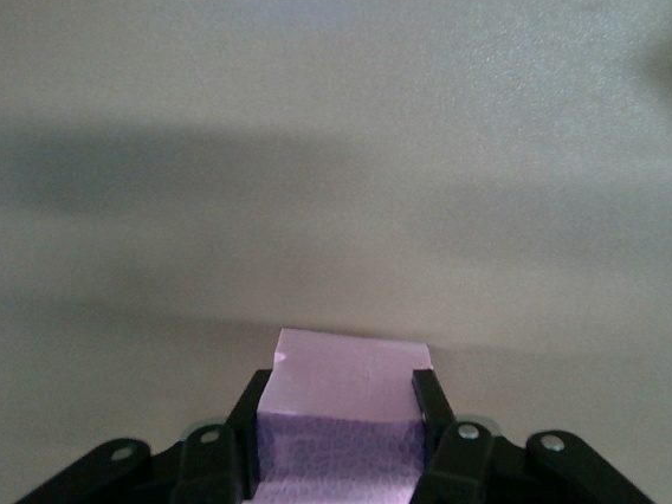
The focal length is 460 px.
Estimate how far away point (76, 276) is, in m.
0.180
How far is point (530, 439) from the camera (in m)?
0.110
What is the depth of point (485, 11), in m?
0.156
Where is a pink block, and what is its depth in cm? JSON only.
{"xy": [348, 380], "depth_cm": 15.0}
